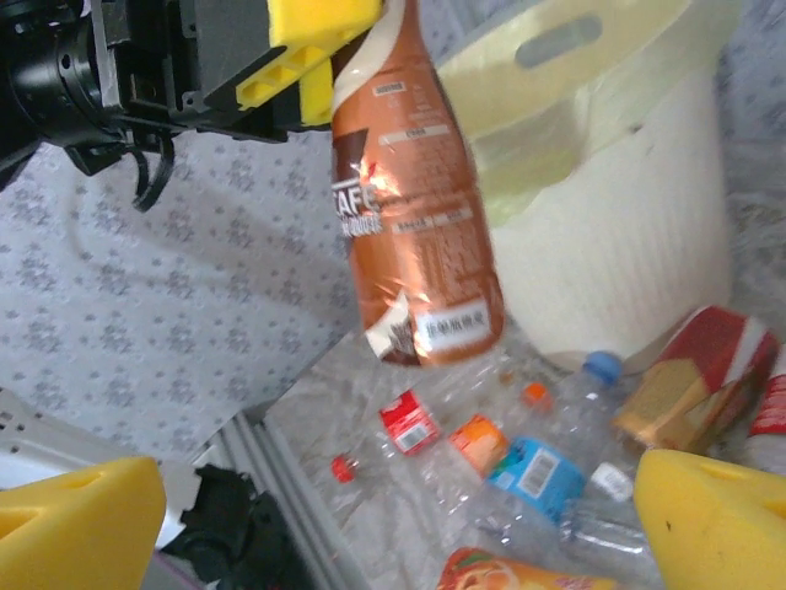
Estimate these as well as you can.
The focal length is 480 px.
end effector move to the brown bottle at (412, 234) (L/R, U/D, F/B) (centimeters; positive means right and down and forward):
[0.5, -1.9, 9.3]
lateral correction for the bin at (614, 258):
right
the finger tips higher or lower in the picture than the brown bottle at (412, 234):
lower
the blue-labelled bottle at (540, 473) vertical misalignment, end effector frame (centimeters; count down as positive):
21.8
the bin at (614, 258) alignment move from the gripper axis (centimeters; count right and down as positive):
[17.2, 6.1]
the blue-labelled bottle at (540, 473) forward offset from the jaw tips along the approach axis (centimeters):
21.3
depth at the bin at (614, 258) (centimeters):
37.3
